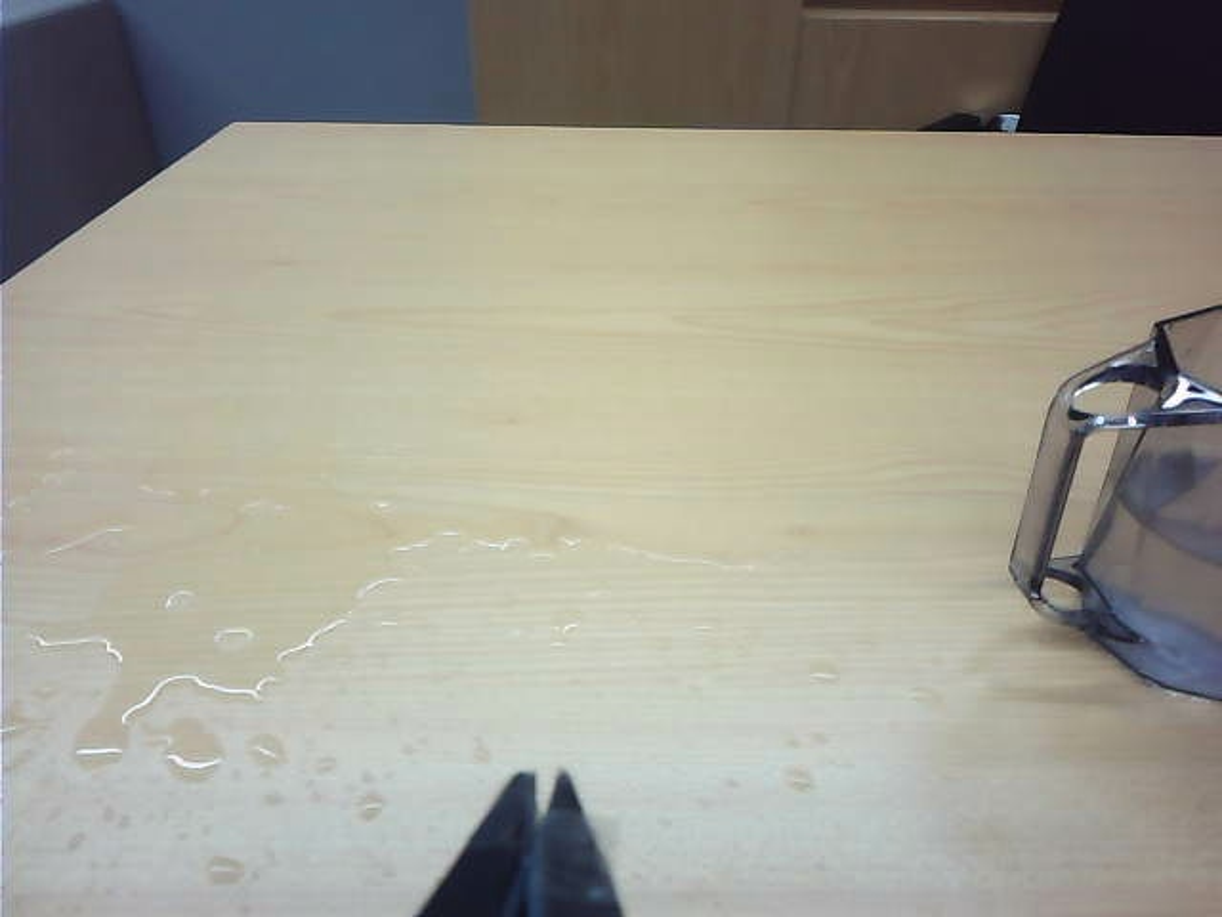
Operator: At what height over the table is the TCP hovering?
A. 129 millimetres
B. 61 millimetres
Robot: A
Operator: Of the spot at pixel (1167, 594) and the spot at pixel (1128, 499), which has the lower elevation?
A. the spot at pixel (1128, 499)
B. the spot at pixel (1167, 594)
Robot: B
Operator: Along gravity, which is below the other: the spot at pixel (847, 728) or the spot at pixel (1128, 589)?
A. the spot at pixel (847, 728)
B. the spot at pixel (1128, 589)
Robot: A
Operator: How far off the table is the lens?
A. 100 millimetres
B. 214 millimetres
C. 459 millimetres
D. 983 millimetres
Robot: B
